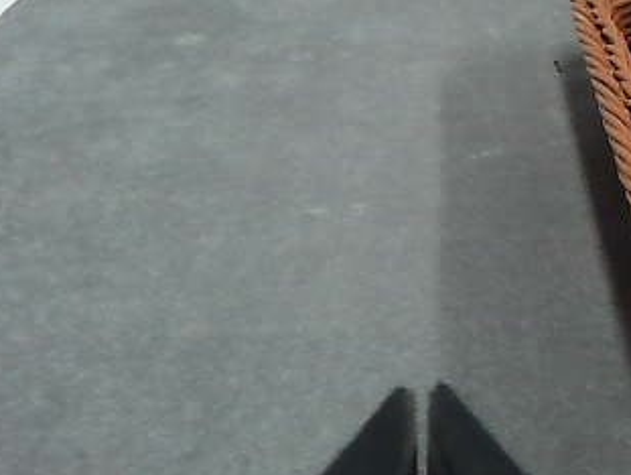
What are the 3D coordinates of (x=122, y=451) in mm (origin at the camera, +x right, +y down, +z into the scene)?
(-56, 63, 285)

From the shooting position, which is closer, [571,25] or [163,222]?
[163,222]

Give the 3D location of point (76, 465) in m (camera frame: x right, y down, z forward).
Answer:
(-0.069, 0.066, 0.283)

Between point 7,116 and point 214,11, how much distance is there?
0.155 meters

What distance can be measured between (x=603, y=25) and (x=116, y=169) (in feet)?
0.723

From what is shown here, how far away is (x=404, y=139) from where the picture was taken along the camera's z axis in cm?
41.6

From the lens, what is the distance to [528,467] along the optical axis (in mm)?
257

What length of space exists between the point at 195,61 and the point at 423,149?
0.542 ft

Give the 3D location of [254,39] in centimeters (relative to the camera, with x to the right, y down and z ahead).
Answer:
(-3.5, -11.4, 53.0)

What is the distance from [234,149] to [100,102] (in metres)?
0.094

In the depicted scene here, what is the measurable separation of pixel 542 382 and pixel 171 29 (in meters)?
0.358

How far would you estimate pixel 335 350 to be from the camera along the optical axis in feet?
1.010

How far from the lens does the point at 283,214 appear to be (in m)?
0.378

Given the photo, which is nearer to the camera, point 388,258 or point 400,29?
point 388,258

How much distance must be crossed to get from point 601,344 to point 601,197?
0.086m

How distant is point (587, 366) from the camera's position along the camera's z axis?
286 mm

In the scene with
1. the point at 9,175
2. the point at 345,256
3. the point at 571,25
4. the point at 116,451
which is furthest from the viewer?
the point at 571,25

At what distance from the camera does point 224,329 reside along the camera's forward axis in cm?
32.4

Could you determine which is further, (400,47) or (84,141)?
(400,47)

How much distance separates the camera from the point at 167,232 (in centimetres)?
37.7

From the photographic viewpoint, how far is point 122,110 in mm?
472

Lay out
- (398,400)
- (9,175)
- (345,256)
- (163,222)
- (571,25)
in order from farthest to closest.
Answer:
(571,25), (9,175), (163,222), (345,256), (398,400)

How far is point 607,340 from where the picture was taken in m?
0.294
